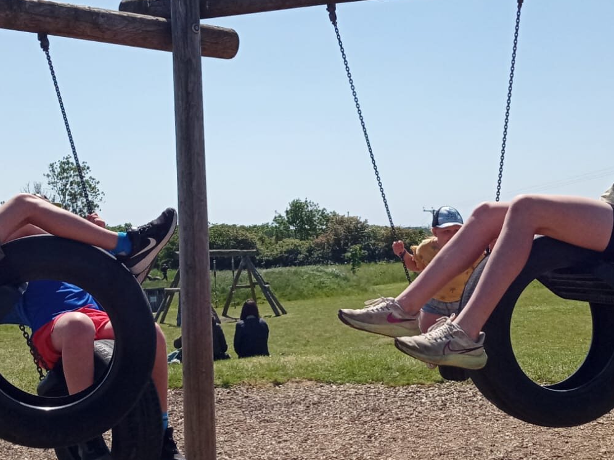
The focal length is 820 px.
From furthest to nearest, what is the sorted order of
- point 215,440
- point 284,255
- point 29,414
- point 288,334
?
point 284,255
point 288,334
point 215,440
point 29,414

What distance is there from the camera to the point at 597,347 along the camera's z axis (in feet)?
11.6

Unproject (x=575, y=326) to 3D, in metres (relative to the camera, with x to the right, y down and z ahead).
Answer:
(5.73, 2.07, 17.93)

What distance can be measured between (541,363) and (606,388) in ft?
24.0

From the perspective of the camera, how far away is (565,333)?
16635mm

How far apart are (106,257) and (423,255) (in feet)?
8.36

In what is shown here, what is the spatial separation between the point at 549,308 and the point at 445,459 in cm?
1627

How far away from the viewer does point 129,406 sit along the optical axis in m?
3.11

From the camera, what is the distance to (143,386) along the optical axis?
10.3ft

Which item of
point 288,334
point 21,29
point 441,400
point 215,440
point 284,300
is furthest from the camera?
point 284,300

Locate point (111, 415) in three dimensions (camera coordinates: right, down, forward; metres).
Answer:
(-0.75, 0.71, 3.09)

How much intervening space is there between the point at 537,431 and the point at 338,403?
7.15 ft

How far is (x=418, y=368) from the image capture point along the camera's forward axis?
398 inches

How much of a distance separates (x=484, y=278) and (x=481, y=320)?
0.52 ft

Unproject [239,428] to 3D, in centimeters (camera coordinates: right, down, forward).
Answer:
(-65, 191, 781)

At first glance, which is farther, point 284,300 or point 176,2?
point 284,300

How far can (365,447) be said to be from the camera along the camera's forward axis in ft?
23.2

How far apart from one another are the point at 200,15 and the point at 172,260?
3003 centimetres

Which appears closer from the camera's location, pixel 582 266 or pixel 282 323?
pixel 582 266

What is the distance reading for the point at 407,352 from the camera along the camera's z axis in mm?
2909

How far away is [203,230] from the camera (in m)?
5.17

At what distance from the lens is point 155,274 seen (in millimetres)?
35786

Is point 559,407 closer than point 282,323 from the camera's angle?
Yes
